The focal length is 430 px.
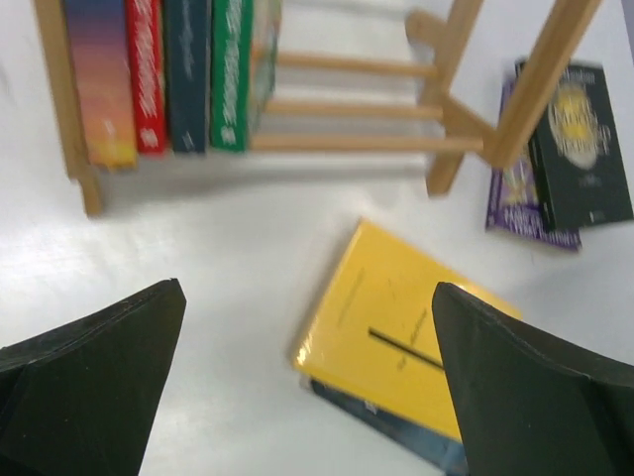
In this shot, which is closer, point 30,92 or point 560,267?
point 30,92

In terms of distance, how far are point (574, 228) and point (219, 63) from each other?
17.98 inches

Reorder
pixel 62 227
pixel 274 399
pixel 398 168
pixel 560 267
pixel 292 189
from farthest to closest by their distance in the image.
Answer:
pixel 560 267 > pixel 398 168 > pixel 292 189 > pixel 274 399 > pixel 62 227

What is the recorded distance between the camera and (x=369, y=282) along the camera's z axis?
395 mm

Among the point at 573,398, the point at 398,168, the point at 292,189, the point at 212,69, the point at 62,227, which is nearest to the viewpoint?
the point at 573,398

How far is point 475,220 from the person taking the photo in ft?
1.662

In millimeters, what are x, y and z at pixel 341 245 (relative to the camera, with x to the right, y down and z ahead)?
(24, 8, 434)

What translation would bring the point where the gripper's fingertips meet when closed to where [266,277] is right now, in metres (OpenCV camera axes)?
(-0.044, 0.018, 0.251)

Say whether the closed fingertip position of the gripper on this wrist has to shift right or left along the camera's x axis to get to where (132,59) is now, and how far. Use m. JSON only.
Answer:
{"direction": "left", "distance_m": 0.094}

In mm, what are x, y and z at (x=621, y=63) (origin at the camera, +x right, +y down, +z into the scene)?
(474, -270, 657)

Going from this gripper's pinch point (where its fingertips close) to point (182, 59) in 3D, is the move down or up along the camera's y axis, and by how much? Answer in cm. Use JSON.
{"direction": "up", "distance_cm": 11.7}

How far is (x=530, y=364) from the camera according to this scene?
79 millimetres

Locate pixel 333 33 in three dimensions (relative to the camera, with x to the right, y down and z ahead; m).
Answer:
(0.017, -0.219, 0.460)

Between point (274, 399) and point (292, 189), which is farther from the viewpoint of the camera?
point (292, 189)

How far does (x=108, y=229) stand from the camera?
0.354m

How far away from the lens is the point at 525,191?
0.513m

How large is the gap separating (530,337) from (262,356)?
0.325 meters

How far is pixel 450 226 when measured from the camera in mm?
490

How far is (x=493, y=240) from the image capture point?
51.4 centimetres

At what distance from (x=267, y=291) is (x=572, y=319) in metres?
0.412

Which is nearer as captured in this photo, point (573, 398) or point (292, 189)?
point (573, 398)

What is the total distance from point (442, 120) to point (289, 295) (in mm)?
242

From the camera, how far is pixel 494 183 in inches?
20.24

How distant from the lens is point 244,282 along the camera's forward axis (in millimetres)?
392

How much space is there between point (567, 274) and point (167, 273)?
49.5 centimetres

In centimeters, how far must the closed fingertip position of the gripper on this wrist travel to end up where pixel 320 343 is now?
24.2

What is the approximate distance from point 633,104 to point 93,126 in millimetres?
762
